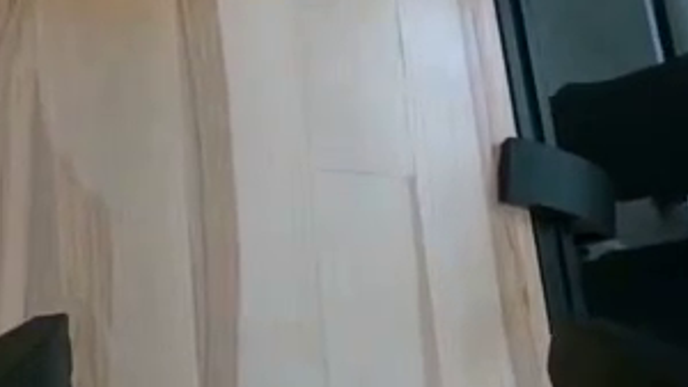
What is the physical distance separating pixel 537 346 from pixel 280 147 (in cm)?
12.3

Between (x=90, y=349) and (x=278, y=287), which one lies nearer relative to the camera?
(x=90, y=349)

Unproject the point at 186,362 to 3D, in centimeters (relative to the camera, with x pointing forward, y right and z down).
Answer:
(20.5, -4.5, 4.8)

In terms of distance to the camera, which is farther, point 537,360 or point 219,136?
point 537,360

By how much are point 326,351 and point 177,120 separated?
0.085 metres

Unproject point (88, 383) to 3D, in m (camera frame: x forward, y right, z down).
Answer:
(0.188, -0.068, 0.051)

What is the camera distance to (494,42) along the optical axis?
0.312 meters

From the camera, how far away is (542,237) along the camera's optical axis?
295 mm

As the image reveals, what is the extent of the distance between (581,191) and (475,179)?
0.047 metres

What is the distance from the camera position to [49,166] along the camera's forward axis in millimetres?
198

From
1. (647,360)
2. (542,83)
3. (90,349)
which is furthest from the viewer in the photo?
(542,83)

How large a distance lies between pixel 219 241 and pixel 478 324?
102mm

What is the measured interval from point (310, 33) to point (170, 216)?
0.287ft

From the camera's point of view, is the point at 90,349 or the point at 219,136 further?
the point at 219,136

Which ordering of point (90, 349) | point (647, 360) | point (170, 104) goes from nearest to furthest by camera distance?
point (647, 360), point (90, 349), point (170, 104)

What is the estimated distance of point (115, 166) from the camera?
0.208 m

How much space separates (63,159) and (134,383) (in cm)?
6.5

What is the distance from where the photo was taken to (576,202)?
0.986 ft

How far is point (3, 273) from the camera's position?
18.3cm

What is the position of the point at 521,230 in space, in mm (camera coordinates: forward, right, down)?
(292, 66, 14)

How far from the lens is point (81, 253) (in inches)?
7.72

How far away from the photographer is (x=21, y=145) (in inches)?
7.67

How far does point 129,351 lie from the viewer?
196 millimetres
